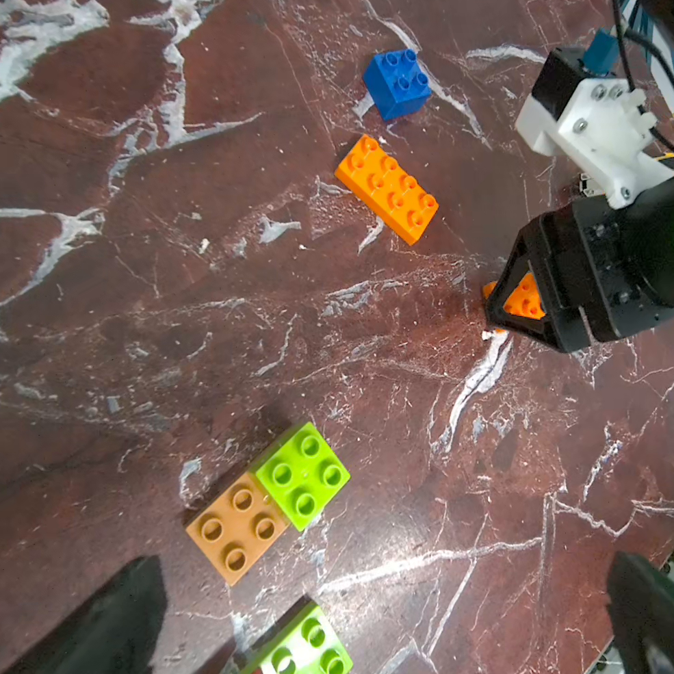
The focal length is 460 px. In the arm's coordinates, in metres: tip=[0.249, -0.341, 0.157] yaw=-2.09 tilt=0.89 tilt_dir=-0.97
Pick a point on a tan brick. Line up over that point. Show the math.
Tan brick: pixel (237, 528)
Going straight down, the gripper lands at: (245, 516)
Gap right in the picture ≈ -0.003 m
Gap up in the picture ≈ -0.004 m
Picture right, in the arm's axes = (cos(yaw), sin(yaw)) = (cos(-2.09), sin(-2.09)) = (-0.496, -0.868)
Picture up, in the arm's axes = (-sin(yaw), cos(yaw)) = (0.868, -0.496)
Move = gap right × picture right + gap up × picture up = -0.003 × (-0.496, -0.868) + (-0.004) × (0.868, -0.496) = (-0.002, 0.005) m
New position = tip + move = (0.249, -0.341) + (-0.002, 0.005) = (0.247, -0.336) m
Distance to move = √((-0.002)² + 0.005²) = 0.005 m
Lined up already (within 0.02 m)? 0.005 < 0.02, so yes
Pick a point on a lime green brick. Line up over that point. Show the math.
Lime green brick: pixel (305, 477)
Going straight down, the gripper lands at: (245, 516)
Gap right in the picture ≈ 0.021 m
Gap up in the picture ≈ 0.016 m
Picture right, in the arm's axes = (cos(yaw), sin(yaw)) = (cos(-2.09), sin(-2.09)) = (-0.496, -0.868)
Picture up, in the arm's axes = (-sin(yaw), cos(yaw)) = (0.868, -0.496)
Move = gap right × picture right + gap up × picture up = 0.021 × (-0.496, -0.868) + 0.016 × (0.868, -0.496) = (0.003, -0.026) m
New position = tip + move = (0.249, -0.341) + (0.003, -0.026) = (0.252, -0.367) m
Distance to move = √(0.003² + (-0.026)²) = 0.026 m
Lined up already (within 0.02 m)? 0.026 ≥ 0.02, so no
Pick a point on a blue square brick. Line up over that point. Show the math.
Blue square brick: pixel (397, 83)
Going straight down, the gripper lands at: (245, 516)
Gap right in the picture ≈ 0.069 m
Gap up in the picture ≈ 0.236 m
Picture right, in the arm's axes = (cos(yaw), sin(yaw)) = (cos(-2.09), sin(-2.09)) = (-0.496, -0.868)
Picture up, in the arm's axes = (-sin(yaw), cos(yaw)) = (0.868, -0.496)
Move = gap right × picture right + gap up × picture up = 0.069 × (-0.496, -0.868) + 0.236 × (0.868, -0.496) = (0.171, -0.177) m
New position = tip + move = (0.249, -0.341) + (0.171, -0.177) = (0.420, -0.518) m
Distance to move = √(0.171² + (-0.177)²) = 0.246 m
Lined up already (within 0.02 m)? 0.246 ≥ 0.02, so no
